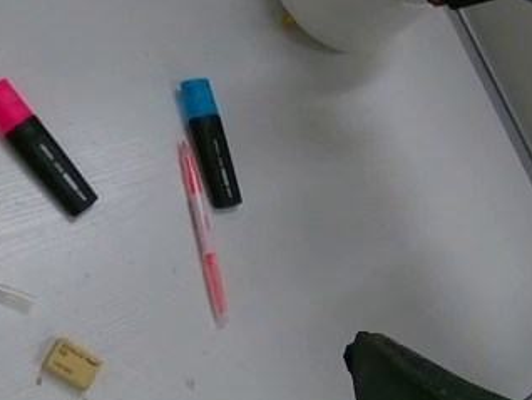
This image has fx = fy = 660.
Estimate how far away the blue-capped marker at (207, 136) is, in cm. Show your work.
Actual span ≈ 10.5 cm
Edge pixels: (192, 80), (228, 207)
Span in pixels = √((228 − 192)² + (207 − 80)²) = 132 px
Distance = focal length × actual span ÷ span in pixels = 660 × 10.5 ÷ 132 = 52.5 cm
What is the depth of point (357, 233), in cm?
57.1
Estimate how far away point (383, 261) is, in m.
0.577
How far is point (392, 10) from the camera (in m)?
0.535
